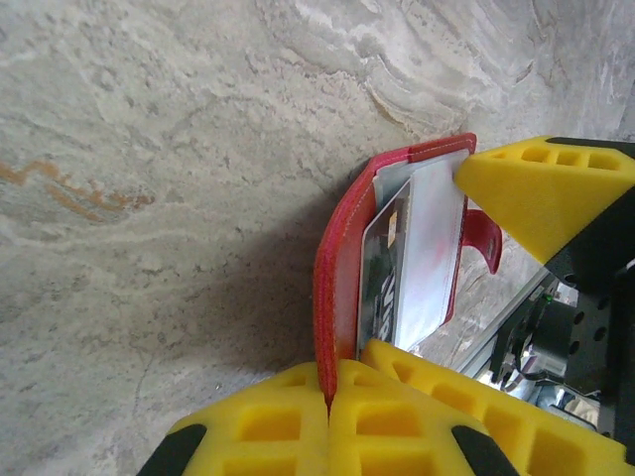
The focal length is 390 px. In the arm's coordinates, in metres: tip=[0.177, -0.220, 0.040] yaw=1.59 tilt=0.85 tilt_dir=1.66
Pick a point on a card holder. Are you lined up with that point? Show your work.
Card holder: at (332, 268)
Going straight down, the gripper lands at: (246, 332)
Error right in the image ≈ 0.002 m
Error up in the image ≈ 0.031 m
Image right, in the arm's axes = (cos(yaw), sin(yaw)) = (cos(1.59), sin(1.59)) = (-0.019, 1.000)
Image up, in the arm's axes = (-sin(yaw), cos(yaw)) = (-1.000, -0.019)
Move = error right · image right + error up · image up = 0.002 · (-0.019, 1.000) + 0.031 · (-1.000, -0.019) = (-0.031, 0.001) m
New position = tip + move = (0.177, -0.220) + (-0.031, 0.001) = (0.146, -0.219) m
Distance to move = √((-0.031)² + 0.001²) = 0.031 m
Lined up (within 0.02 m)? 0.031 ≥ 0.02, so no
